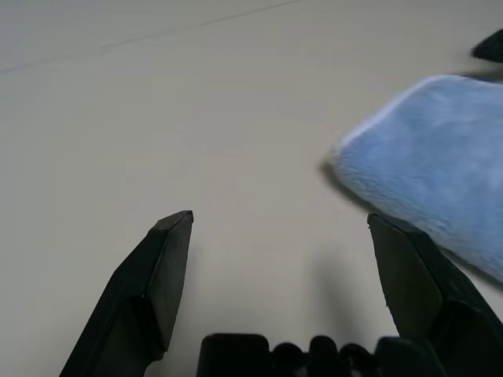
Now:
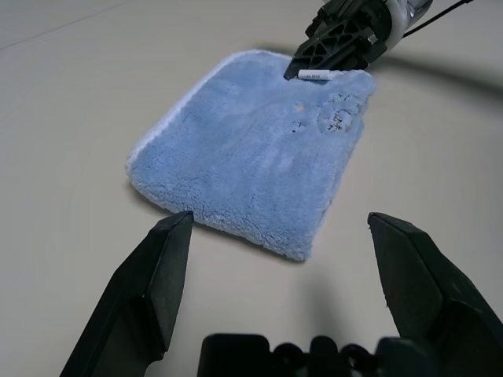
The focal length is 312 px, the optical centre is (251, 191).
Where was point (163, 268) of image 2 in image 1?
on the gripper
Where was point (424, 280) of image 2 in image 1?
on the gripper
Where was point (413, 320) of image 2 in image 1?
on the gripper
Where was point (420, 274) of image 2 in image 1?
on the gripper
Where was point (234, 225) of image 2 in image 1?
hidden
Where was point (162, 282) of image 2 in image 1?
on the gripper
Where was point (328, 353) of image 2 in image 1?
on the gripper
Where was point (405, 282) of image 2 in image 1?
on the gripper
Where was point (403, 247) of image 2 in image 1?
on the gripper
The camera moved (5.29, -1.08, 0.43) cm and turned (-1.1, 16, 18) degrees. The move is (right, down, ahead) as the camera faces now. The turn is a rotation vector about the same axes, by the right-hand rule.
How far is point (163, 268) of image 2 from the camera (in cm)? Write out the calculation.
In image 1: it moves with the camera, so can't triangulate
Depth ~ 9.2 cm
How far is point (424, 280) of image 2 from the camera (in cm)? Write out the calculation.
In image 1: it moves with the camera, so can't triangulate
Depth ~ 8.3 cm
